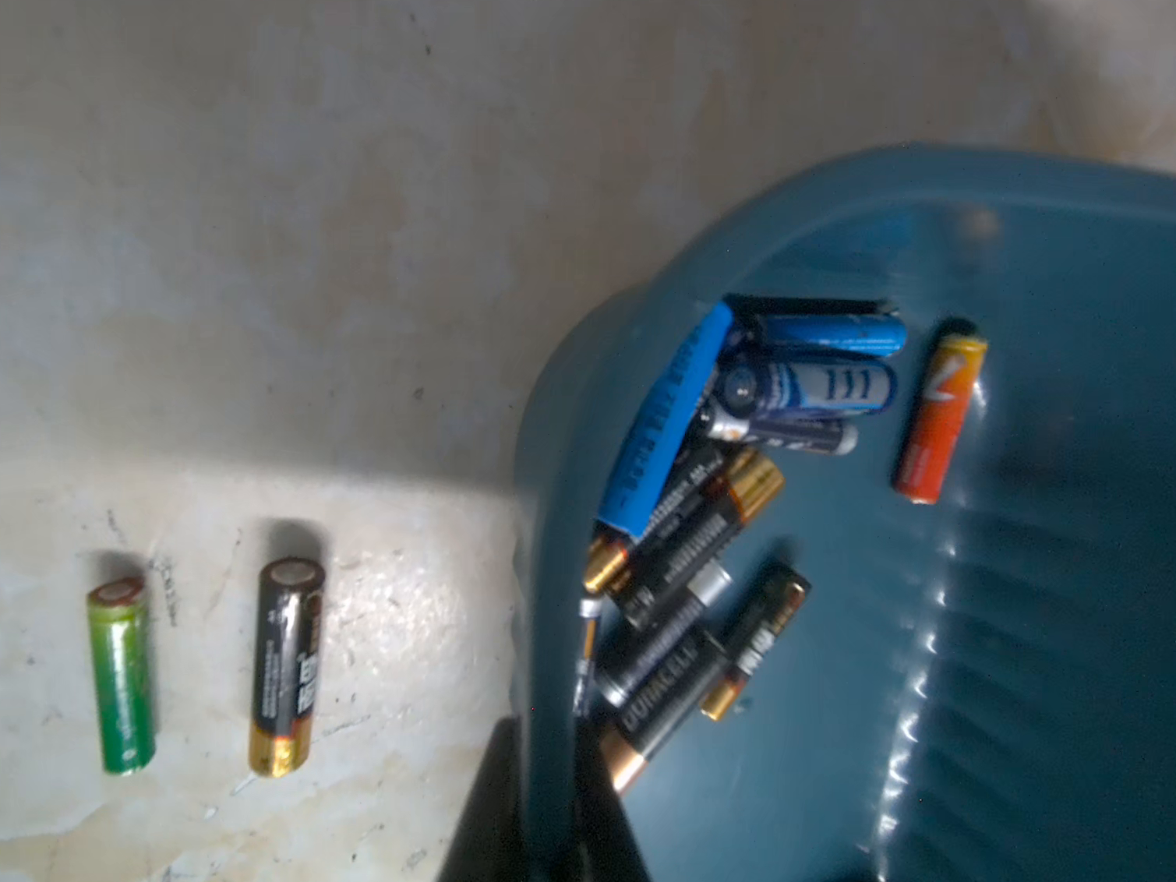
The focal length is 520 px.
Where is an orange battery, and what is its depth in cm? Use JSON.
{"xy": [956, 363], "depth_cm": 13.8}
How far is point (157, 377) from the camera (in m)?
0.11
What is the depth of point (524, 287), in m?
0.12
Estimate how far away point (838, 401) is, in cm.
12.2
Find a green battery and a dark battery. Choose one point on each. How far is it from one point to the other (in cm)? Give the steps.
Green battery: at (119, 601), depth ~ 11.2 cm
Dark battery: at (291, 590), depth ~ 11.5 cm
Offset across the image ~ 3.5 cm
Depth offset = 11.5 - 11.2 = 0.3 cm
Total distance = sqrt(offset across the image**2 + depth offset**2) = sqrt(3.5**2 + 0.3**2) = 3.5 cm
